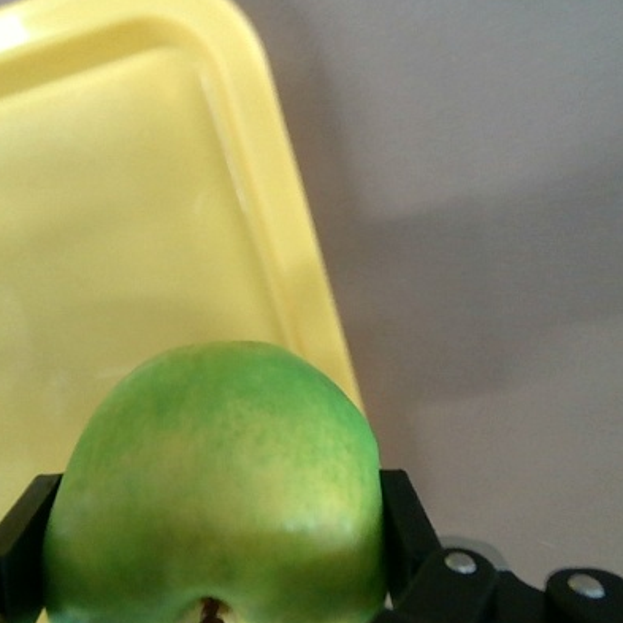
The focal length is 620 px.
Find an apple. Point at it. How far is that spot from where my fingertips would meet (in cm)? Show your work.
Where the fingertips would meet: pixel (221, 490), depth: about 16.4 cm
Apple: pixel (213, 496), depth: about 11.6 cm
Ahead = object depth - fingertip depth = 11.6 - 16.4 = -4.8 cm
Right of the fingertips: about 0.2 cm
Down from the fingertips: about -1.6 cm
Total distance = sqrt(ahead^2 + right^2 + down^2) = sqrt((-4.8)^2 + 0.2^2 + (-1.6)^2) = 5.1 cm
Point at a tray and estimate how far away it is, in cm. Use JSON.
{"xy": [273, 186], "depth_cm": 19.6}
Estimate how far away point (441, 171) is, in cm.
22.1
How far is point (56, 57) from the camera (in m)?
0.195
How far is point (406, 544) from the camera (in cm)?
11.8
